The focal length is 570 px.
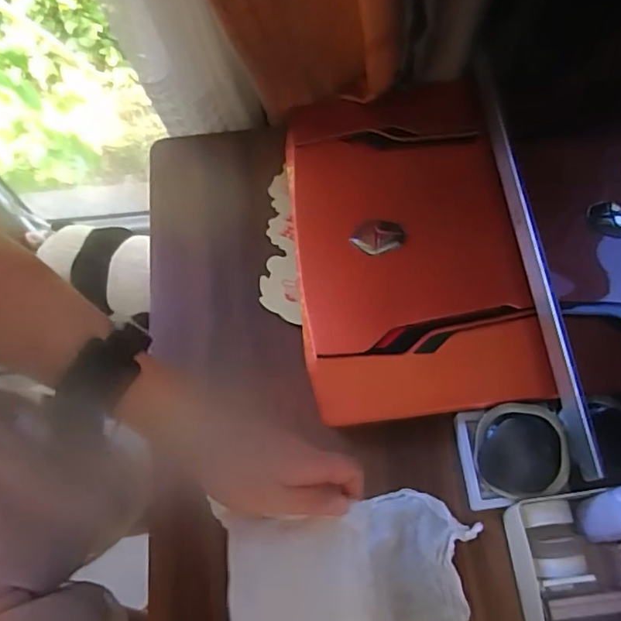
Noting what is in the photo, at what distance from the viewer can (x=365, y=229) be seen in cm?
61.6

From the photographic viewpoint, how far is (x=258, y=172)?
68.9 cm

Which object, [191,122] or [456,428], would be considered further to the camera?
[191,122]

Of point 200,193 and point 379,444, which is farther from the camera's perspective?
point 200,193

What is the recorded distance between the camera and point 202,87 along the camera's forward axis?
0.675 metres

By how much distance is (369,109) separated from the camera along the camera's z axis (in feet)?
2.265

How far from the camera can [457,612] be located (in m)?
0.490

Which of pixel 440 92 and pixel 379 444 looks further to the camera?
pixel 440 92

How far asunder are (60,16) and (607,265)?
1.935m

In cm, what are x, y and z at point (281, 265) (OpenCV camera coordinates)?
(-3.2, -5.0, 64.1)

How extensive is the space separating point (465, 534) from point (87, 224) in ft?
3.663

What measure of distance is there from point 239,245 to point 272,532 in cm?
34.5

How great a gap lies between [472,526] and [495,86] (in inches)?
18.75

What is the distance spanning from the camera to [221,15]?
563 millimetres

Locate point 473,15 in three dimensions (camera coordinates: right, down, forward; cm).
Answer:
(17.2, -31.0, 60.1)

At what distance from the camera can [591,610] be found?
1.398 feet

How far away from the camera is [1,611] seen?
38.8 cm

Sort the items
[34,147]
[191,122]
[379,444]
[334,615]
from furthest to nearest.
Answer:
1. [34,147]
2. [191,122]
3. [379,444]
4. [334,615]

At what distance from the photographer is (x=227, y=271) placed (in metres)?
0.634

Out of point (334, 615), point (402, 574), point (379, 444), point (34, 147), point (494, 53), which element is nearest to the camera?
point (334, 615)

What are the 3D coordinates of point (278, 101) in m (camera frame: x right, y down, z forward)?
(-0.037, -0.244, 0.675)

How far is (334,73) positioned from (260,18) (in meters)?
0.109

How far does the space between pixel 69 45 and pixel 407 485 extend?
1980mm
